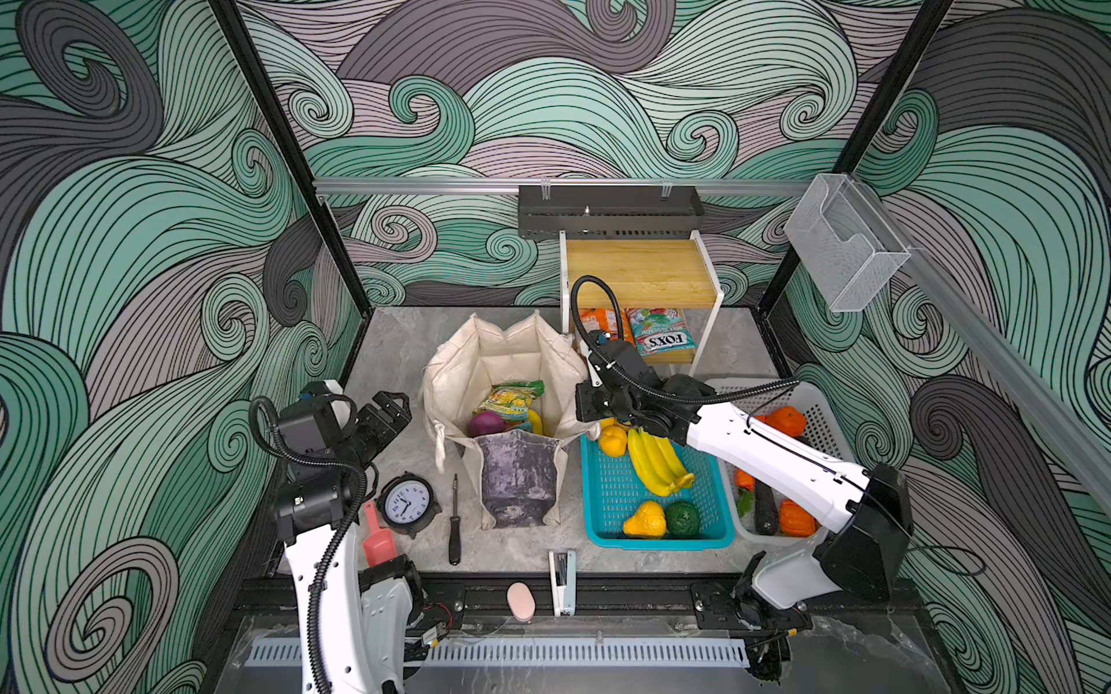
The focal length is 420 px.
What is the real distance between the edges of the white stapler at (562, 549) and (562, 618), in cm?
10.8
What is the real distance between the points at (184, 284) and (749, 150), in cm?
109.8
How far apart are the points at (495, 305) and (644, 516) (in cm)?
72.8
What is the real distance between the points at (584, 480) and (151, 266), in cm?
76.2
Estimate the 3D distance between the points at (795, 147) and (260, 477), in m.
1.31
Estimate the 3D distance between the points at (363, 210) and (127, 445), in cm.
67.3
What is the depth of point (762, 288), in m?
1.22
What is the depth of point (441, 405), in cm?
81.2
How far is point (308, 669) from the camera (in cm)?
38.9
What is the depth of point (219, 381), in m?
0.73
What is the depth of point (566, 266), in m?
0.81
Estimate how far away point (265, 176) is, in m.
0.84
